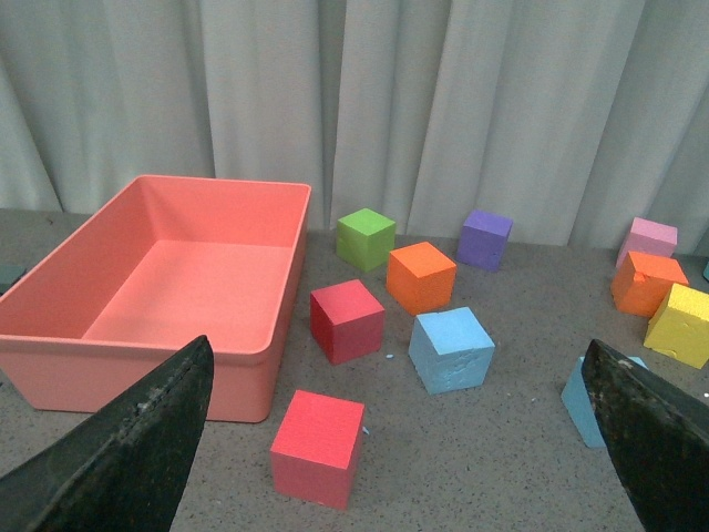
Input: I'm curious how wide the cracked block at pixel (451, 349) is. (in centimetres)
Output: ~8.9 cm
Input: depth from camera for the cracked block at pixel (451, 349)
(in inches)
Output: ~16.7 in
